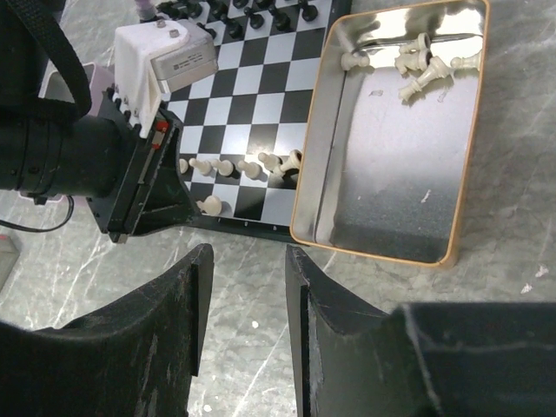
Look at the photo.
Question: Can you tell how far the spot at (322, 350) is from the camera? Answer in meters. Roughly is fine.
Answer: 0.07 m.

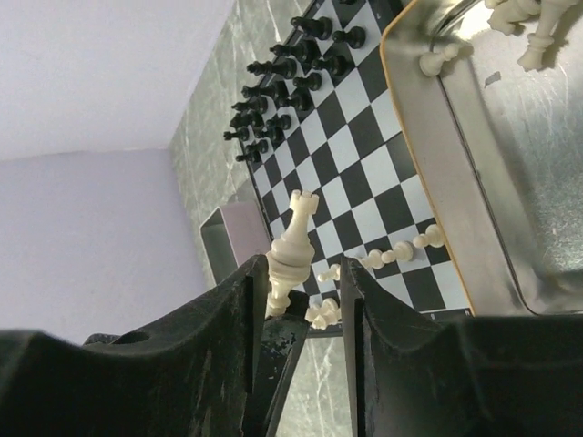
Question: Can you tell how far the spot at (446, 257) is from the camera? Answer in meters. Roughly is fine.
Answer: 0.26 m.

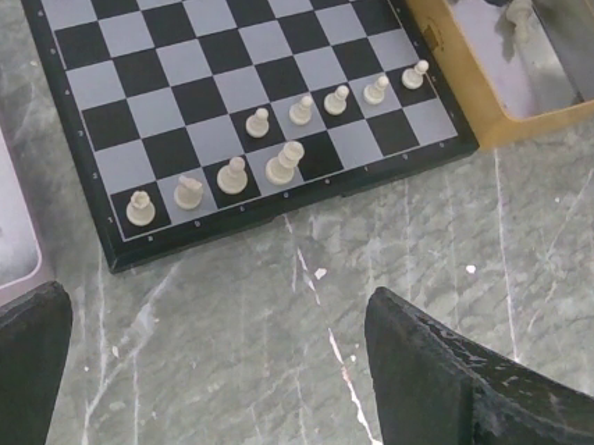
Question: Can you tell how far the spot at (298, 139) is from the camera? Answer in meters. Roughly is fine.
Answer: 0.42 m.

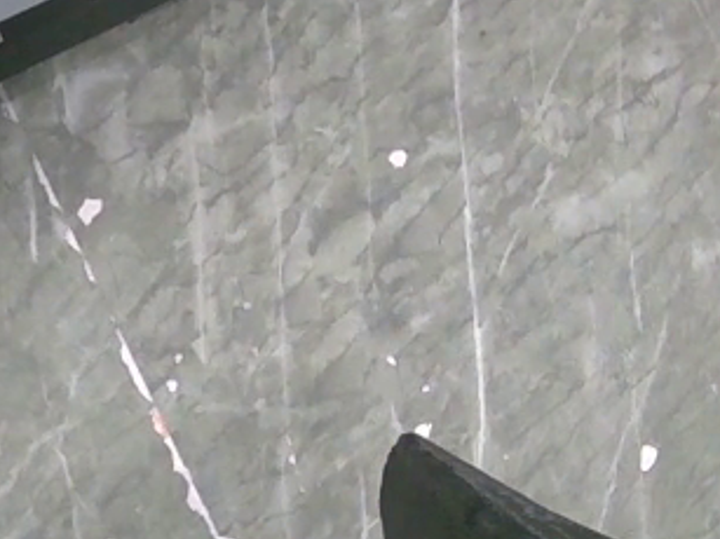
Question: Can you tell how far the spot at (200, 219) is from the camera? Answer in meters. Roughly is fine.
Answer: 0.32 m.

